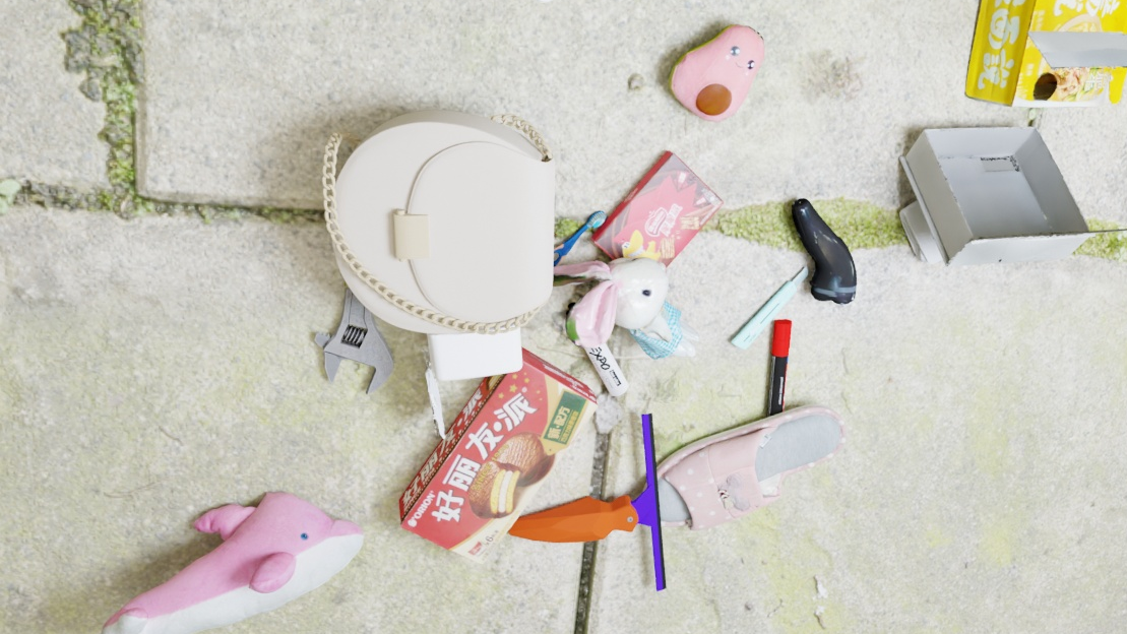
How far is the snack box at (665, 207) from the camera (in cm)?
105.1
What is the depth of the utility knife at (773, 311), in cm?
113.4
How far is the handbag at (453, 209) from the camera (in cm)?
91.1
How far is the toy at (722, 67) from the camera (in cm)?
100.2
